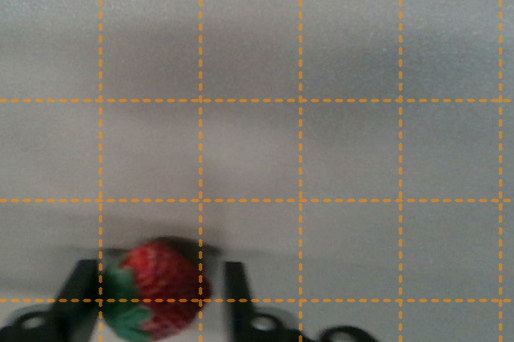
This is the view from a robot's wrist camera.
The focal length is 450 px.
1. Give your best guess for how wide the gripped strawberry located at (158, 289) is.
The true width of the gripped strawberry located at (158, 289) is 3.2 centimeters.
